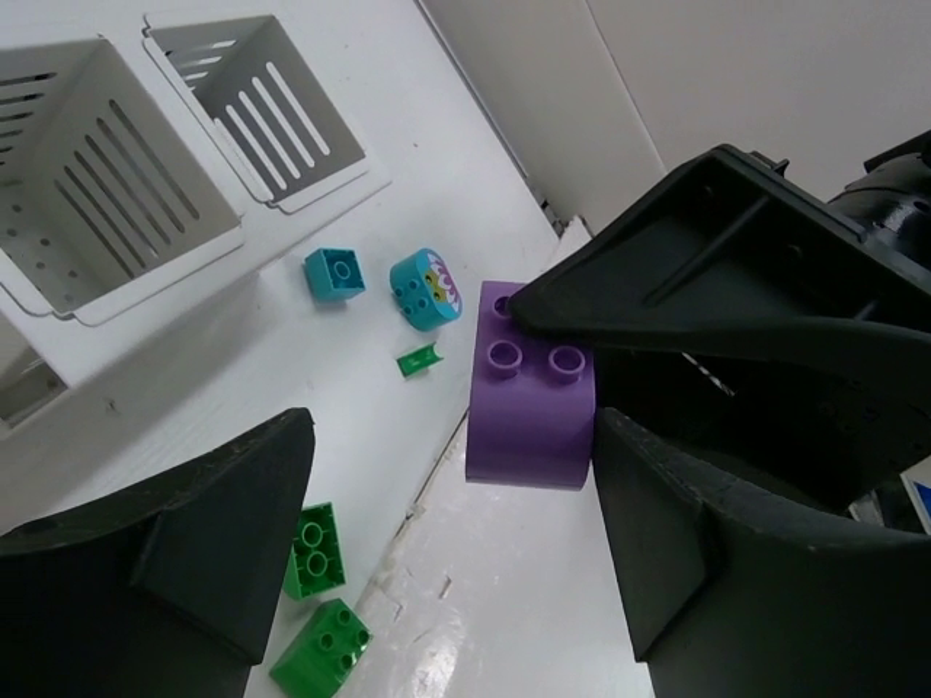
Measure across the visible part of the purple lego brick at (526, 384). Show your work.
Physical span ≈ 3.0 cm
Endpoints: (473, 380), (593, 390)
Span in pixels = sqrt((593 - 473)^2 + (390 - 380)^2) = 120 px
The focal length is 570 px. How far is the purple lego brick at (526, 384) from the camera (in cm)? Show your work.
Distance from the camera = focal length * physical span / span in pixels = 570 * 3.0 / 120 = 14.2 cm
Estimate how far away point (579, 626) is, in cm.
51.9
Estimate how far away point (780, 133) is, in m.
0.668
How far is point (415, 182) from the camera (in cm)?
53.6
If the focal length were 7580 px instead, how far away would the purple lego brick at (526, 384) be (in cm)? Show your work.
Distance from the camera = focal length * physical span / span in pixels = 7580 * 3.0 / 120 = 189.5 cm
